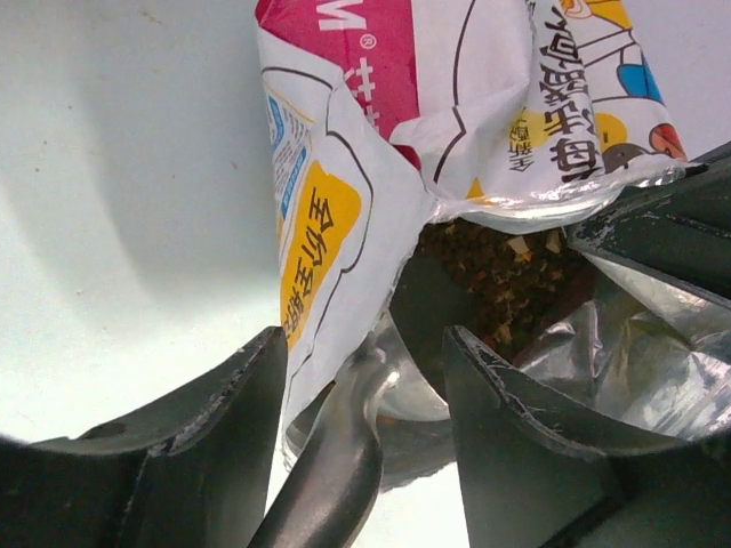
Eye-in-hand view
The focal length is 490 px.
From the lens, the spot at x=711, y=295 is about 18 centimetres away.
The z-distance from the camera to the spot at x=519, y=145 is 20 centimetres.
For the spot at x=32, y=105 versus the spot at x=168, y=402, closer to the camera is the spot at x=168, y=402.
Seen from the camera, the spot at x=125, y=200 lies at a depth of 24 centimetres.
